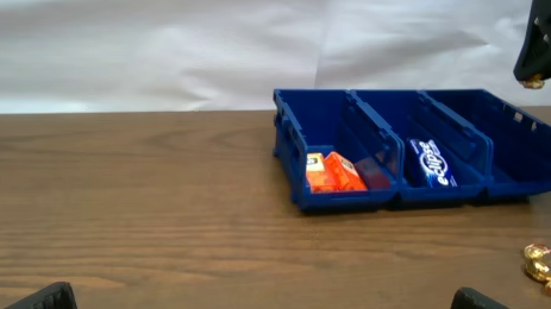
camera to the point at (63,301) distance pls
[cm] Tell me briefly. I'd estimate 9.1 centimetres.
Give me the range from the camera to the point at (18,62). [cm] Tell me briefly. About 52.5 centimetres from the camera.
Camera distance of the point at (243,119)? [cm] Tell me briefly. Close to 59.9 centimetres.
What's the distance to the point at (502,111) from the camera position? [cm] Tell me briefly. That's 50.0 centimetres.
